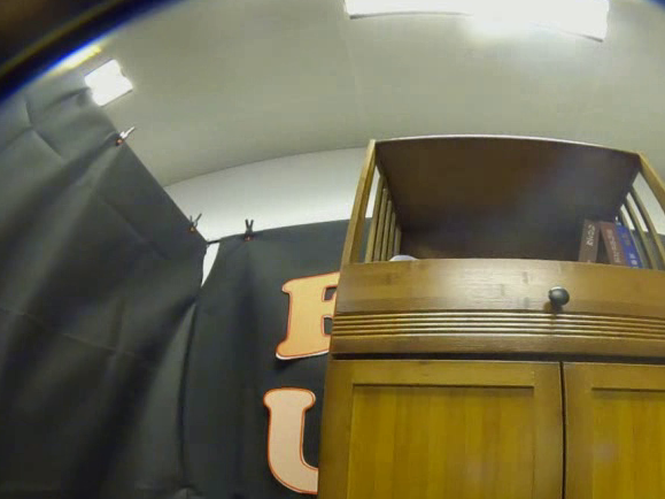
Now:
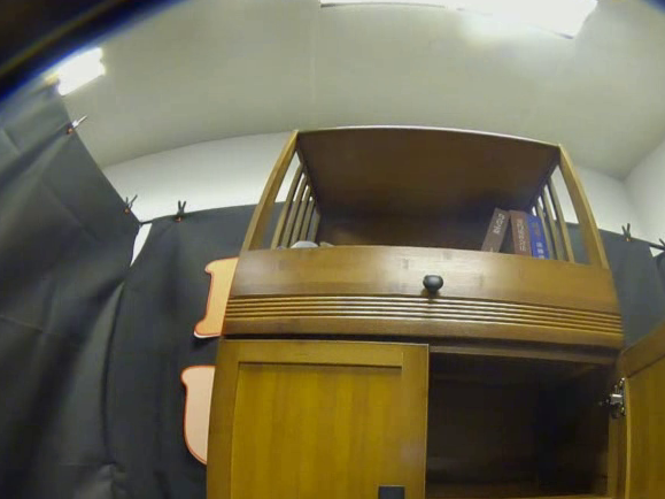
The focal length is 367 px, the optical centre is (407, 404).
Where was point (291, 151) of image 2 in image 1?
[372, 162]
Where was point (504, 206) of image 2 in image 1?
[592, 216]
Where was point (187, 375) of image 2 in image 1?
[271, 397]
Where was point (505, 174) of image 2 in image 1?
[590, 183]
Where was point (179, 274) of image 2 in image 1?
[254, 294]
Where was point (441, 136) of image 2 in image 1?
[522, 145]
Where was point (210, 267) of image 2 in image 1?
[288, 286]
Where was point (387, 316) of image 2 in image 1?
[512, 333]
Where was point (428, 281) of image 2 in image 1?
[553, 295]
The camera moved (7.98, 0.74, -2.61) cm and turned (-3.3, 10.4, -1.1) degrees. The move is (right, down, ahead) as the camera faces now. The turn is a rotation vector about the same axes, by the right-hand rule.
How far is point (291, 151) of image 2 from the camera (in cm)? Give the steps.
Match in image 1: (372, 162)
Lens distortion: too large to triangulate
Depth by eye ≈ 58.6 cm
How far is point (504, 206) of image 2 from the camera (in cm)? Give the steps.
Match in image 1: (592, 216)
Lens distortion: too large to triangulate
Depth by eye ≈ 80.6 cm
